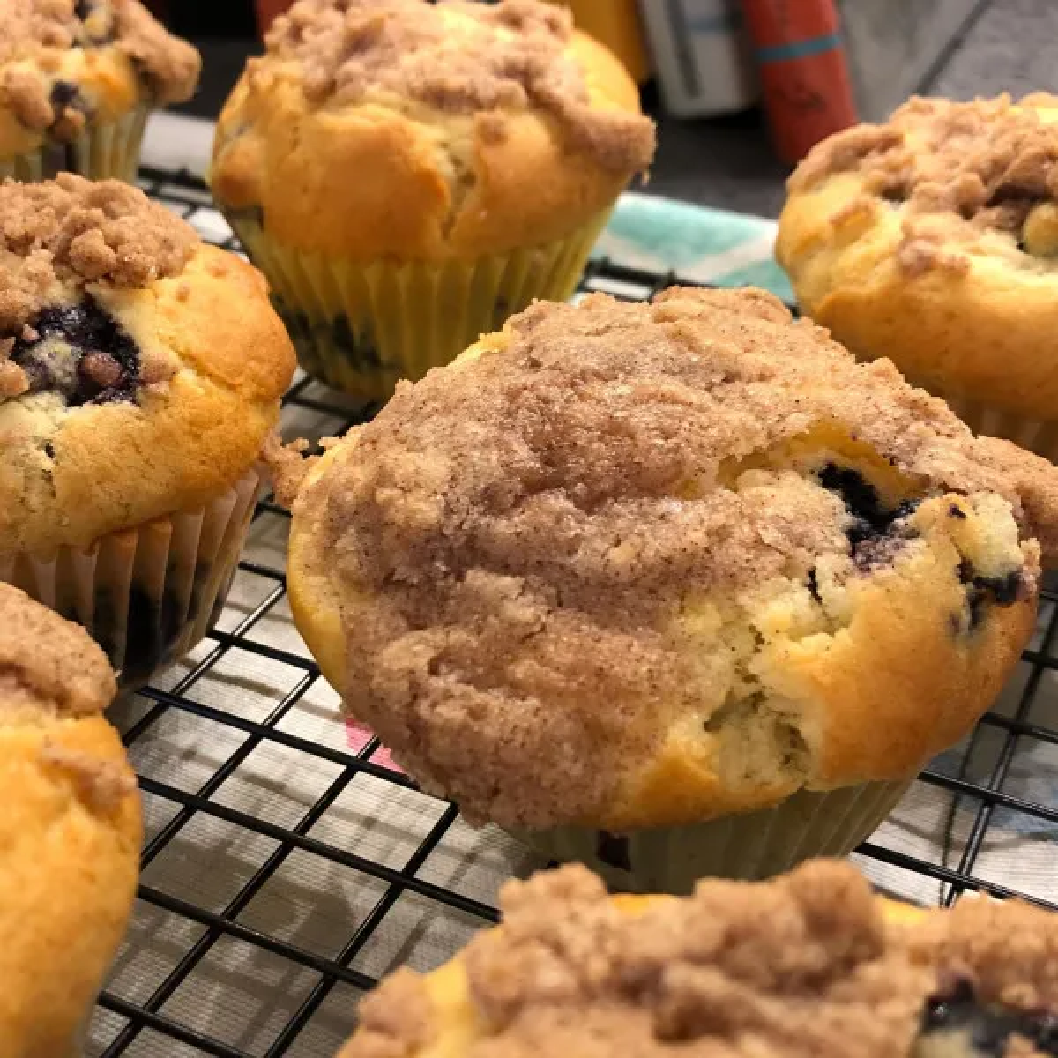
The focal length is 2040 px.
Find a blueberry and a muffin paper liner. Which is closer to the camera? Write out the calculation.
Blueberry: at (80, 355), depth ≈ 28.9 cm
Muffin paper liner: at (727, 840), depth ≈ 25.8 cm
Comparison: 25.8 < 28.9
Answer: muffin paper liner
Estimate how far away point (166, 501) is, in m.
0.287
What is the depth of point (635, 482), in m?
0.253
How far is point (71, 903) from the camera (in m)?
0.229
